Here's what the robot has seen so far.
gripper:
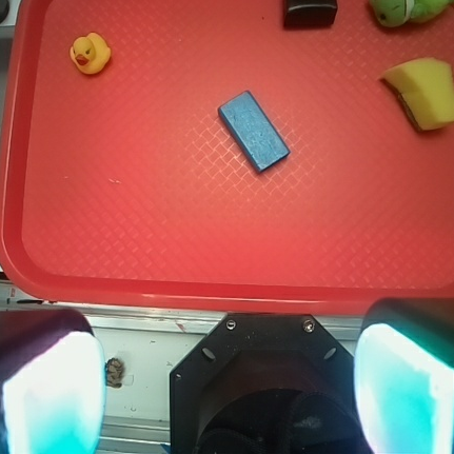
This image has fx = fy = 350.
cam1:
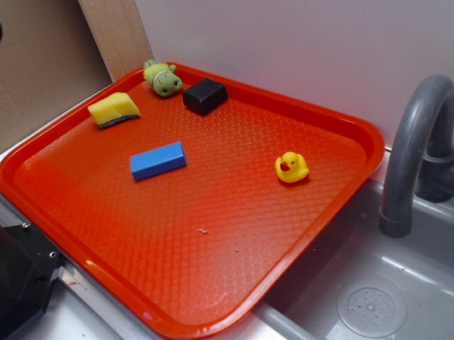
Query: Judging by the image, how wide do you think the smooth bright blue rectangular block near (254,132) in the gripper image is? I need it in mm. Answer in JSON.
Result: {"value_mm": 31}
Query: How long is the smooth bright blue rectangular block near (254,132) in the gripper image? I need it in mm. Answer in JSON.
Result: {"value_mm": 61}
